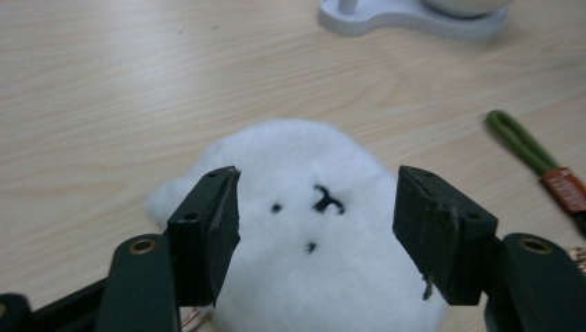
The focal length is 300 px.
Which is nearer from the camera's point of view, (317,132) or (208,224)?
(208,224)

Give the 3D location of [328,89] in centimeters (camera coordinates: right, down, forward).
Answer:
(3.0, -6.6, 25.6)

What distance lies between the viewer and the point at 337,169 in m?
0.18

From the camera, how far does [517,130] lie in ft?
0.81

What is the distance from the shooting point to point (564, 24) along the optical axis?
38.9cm

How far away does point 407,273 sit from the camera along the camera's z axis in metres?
0.14

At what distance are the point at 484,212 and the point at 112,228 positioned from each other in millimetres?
175

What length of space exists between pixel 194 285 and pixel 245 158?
4.02 inches

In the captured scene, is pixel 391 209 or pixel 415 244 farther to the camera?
pixel 391 209

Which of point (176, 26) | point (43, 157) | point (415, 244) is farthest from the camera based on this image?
point (176, 26)

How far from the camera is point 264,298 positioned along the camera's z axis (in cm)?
13.3

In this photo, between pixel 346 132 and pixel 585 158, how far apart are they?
0.656 feet

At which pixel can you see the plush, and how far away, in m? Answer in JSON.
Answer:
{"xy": [311, 235], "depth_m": 0.151}

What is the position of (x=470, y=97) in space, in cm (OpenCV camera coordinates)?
(16.3, -6.3, 27.3)

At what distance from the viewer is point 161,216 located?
167 millimetres

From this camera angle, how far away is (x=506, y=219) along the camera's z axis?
200 millimetres

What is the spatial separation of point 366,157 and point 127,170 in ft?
0.49

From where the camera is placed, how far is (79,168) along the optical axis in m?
0.18
